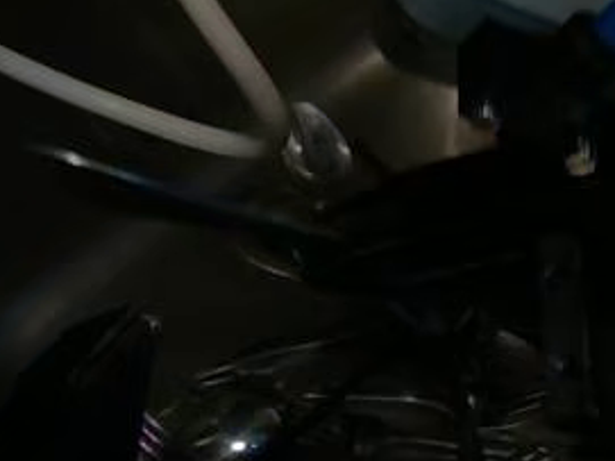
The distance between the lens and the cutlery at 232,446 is forty-six centimetres.
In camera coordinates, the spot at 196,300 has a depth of fifty-one centimetres.
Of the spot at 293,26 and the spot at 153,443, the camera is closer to the spot at 153,443.
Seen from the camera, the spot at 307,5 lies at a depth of fifty-seven centimetres.
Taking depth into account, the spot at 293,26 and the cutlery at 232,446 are twenty-six centimetres apart.
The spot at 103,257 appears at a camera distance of fifty-one centimetres.
